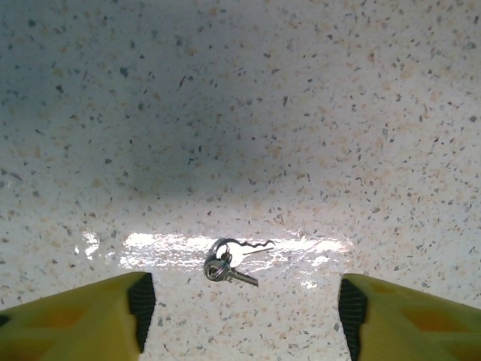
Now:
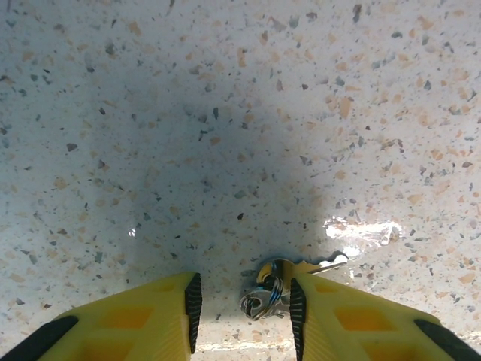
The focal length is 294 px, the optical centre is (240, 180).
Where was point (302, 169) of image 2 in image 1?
[249, 186]
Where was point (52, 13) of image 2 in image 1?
[109, 83]
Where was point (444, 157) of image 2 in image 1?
[333, 186]
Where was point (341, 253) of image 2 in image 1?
[271, 241]
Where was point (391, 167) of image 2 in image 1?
[302, 189]
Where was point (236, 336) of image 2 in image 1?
[199, 294]
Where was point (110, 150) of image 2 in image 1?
[132, 165]
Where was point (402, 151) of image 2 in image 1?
[309, 180]
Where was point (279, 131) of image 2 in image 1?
[236, 162]
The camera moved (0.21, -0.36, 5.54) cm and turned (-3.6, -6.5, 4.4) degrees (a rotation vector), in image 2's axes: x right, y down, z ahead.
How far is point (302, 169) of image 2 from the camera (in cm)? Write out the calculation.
Same point in image 1: (249, 186)
Lens distortion: small
Without the rotation = (249, 186) rotated by (3.6, 6.5, -4.4) degrees = (282, 165)
Parallax in x = 282 - 302 = -20 px
Pixels from centre = 282 - 240 = 42 px
Depth = (focal length × move right - pixels from centre × move ahead) / parallax = (294 × 0.21 - 42 × 5.54) / (-20) = (61.74 - 232.68) / (-20) = -170.94 / (-20) = 8.5 cm
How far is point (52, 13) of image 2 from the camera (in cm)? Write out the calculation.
Same point in image 1: (109, 83)
Lens distortion: small
Without the rotation = (109, 83) rotated by (3.6, 6.5, -4.4) degrees = (137, 76)
Parallax in x = 137 - 52 = 85 px
Pixels from centre = 137 - 240 = -103 px
Depth = (focal length × move right - pixels from centre × move ahead) / parallax = (294 × 0.21 - (-103) × 5.54) / 85 = (61.74 - (-570.62)) / 85 = 632.36 / 85 = 7.4 cm
